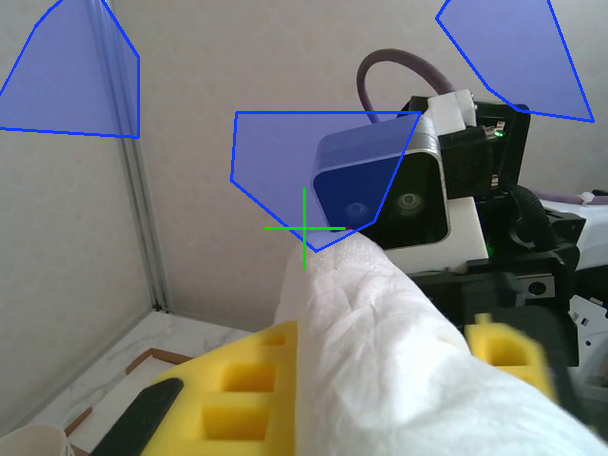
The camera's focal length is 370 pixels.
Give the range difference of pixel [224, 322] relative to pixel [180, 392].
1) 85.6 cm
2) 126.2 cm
1)
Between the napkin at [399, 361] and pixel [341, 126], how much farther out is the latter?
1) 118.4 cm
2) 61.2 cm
2)
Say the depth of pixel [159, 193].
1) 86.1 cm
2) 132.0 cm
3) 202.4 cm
1)
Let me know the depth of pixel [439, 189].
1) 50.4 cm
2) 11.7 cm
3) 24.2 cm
2)
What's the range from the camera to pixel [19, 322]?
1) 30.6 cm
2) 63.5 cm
2)
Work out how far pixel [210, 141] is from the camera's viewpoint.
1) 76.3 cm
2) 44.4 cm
1)
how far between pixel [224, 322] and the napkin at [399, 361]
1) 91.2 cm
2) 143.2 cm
1)
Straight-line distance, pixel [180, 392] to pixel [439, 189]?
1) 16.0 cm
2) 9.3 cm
2)
